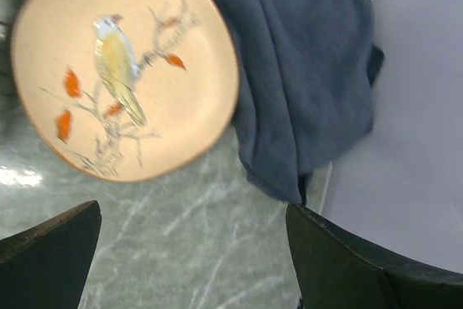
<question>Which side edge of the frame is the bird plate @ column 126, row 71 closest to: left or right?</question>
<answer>left</answer>
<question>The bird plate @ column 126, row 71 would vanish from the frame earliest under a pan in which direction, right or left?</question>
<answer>right</answer>
